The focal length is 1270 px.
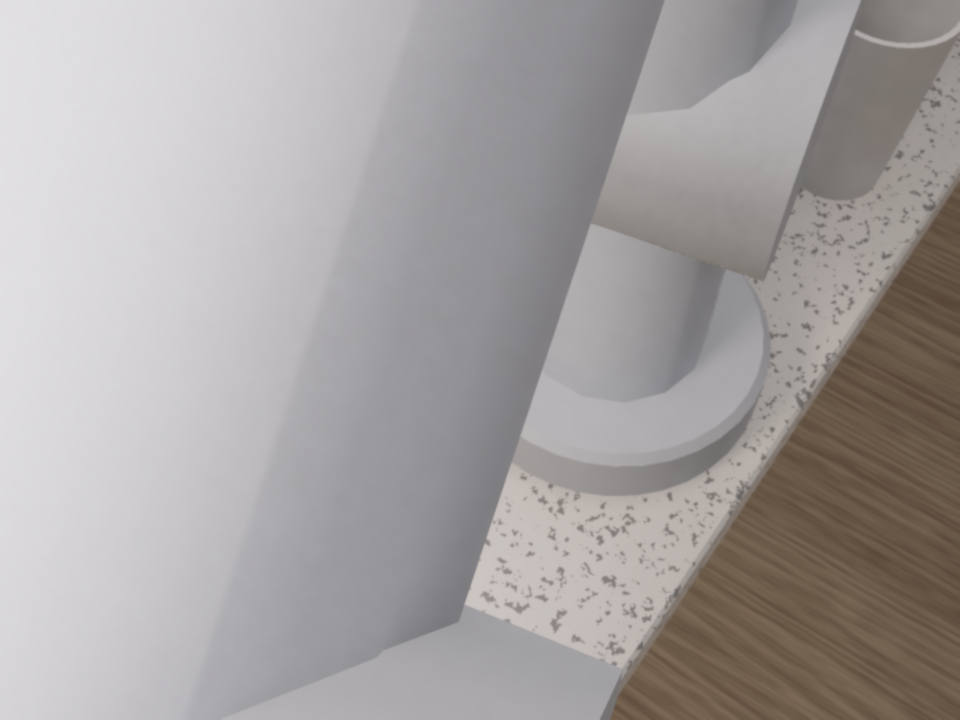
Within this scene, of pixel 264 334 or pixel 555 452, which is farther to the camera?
pixel 555 452

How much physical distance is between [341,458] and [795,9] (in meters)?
0.329

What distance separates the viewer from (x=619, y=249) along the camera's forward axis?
46.9 centimetres

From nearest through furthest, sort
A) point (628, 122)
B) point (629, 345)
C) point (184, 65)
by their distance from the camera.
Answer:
point (184, 65) < point (628, 122) < point (629, 345)

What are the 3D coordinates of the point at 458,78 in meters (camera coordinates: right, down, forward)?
(-0.002, -0.025, 0.112)

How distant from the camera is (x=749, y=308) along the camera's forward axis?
0.583 metres

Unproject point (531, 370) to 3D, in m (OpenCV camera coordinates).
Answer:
(0.005, 0.001, 0.135)

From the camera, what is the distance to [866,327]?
1.724 meters

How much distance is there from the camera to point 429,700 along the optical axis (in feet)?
0.388

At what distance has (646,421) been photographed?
54.8cm

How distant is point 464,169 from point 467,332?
0.015 m

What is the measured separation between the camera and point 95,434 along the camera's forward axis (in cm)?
10.5

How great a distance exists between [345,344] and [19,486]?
0.029m

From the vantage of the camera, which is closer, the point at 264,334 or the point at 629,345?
the point at 264,334

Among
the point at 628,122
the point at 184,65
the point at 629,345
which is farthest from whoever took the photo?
the point at 629,345

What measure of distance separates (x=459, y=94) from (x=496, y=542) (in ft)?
1.487

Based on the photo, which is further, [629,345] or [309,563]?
[629,345]

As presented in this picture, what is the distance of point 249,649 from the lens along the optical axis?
0.112 meters

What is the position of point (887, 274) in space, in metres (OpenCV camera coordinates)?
(0.206, -0.043, 0.641)

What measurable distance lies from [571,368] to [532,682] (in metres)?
0.419

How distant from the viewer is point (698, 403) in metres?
0.554

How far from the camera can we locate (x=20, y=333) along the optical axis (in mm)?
104
